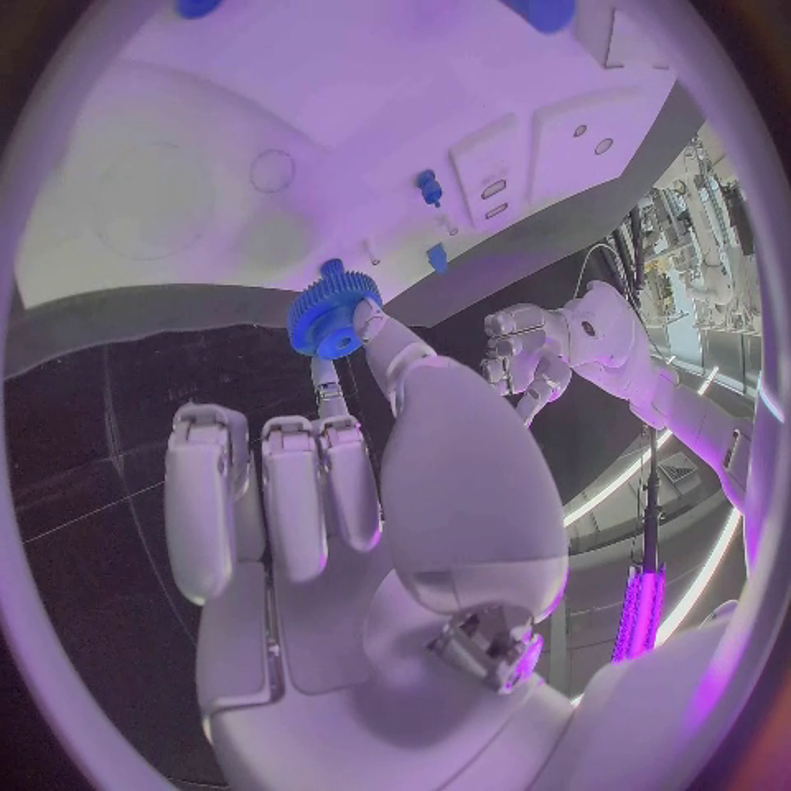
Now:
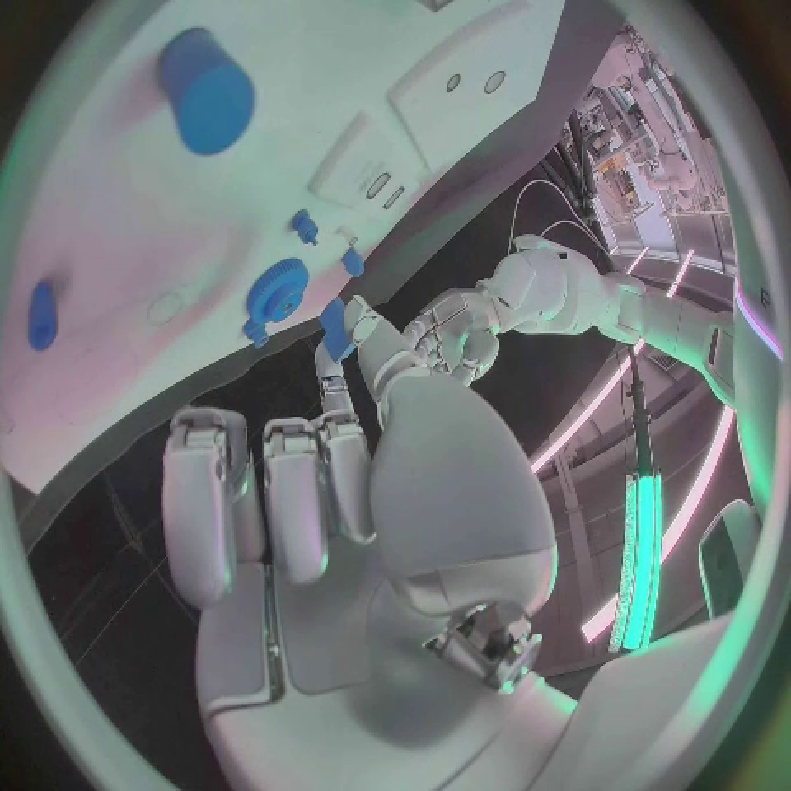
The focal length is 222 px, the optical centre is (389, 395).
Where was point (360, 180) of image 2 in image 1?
[486, 173]
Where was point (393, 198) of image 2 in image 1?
[495, 211]
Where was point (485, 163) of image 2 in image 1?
[564, 220]
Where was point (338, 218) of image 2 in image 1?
[451, 200]
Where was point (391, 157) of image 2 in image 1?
[514, 168]
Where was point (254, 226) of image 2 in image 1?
[394, 152]
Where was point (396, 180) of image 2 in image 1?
[506, 193]
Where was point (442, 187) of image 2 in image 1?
[527, 225]
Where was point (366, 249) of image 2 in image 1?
[453, 251]
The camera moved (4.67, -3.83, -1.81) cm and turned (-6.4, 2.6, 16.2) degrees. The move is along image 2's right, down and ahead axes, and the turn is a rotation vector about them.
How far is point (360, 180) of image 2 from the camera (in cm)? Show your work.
In image 1: (486, 173)
Lens distortion: too large to triangulate
Depth ≈ 13.0 cm
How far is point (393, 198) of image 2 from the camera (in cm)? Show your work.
In image 1: (495, 211)
Lens distortion: too large to triangulate
Depth ≈ 17.9 cm
